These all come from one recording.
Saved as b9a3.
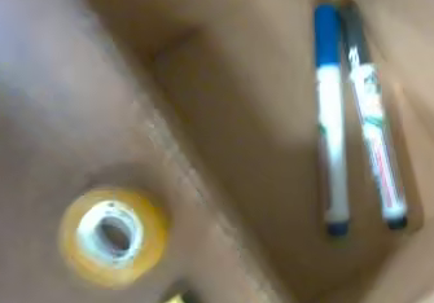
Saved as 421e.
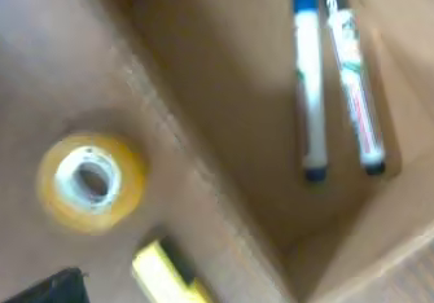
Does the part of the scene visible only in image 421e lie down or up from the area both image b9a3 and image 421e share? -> down
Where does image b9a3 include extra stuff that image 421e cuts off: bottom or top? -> top
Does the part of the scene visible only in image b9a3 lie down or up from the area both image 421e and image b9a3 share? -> up
